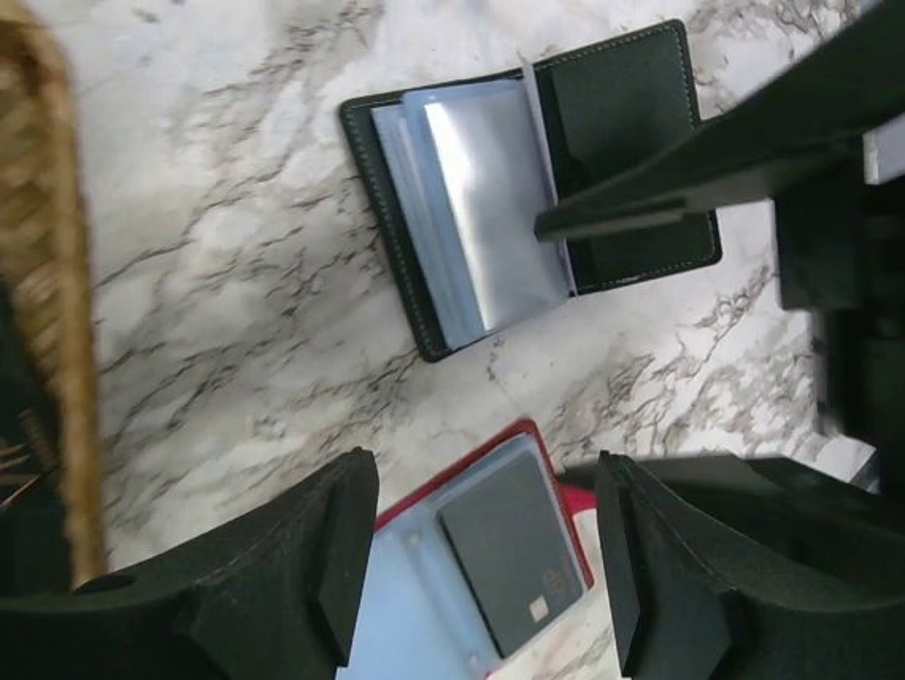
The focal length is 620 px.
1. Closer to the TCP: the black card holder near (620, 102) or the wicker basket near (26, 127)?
The wicker basket.
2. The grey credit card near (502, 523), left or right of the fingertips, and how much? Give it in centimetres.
0.2 cm right.
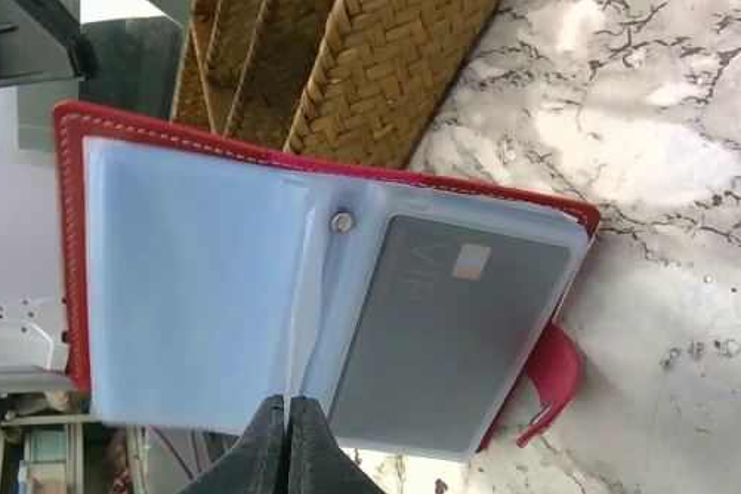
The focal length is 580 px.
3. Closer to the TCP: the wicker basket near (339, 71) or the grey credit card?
The grey credit card.
